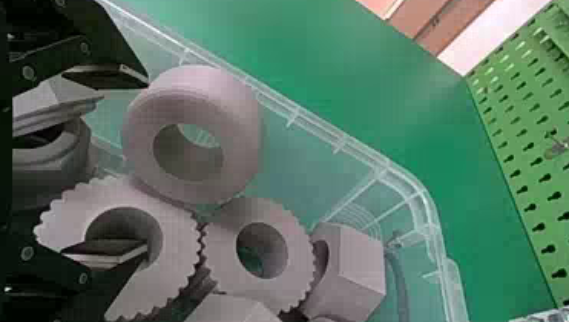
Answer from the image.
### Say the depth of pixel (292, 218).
310 mm

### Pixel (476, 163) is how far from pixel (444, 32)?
1101 mm

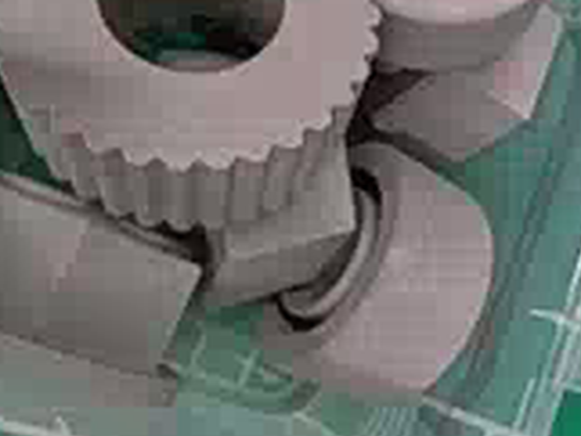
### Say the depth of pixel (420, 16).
254 mm

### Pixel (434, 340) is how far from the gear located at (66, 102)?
160 mm

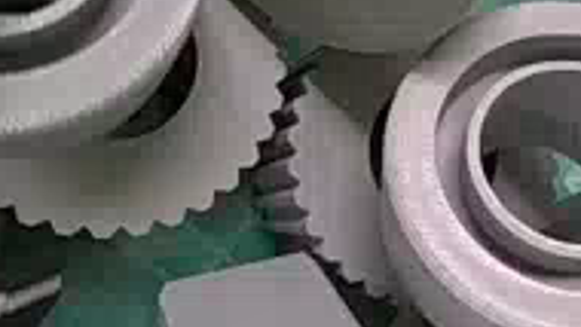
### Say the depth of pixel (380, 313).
265 mm

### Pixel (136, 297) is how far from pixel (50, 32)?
121 mm

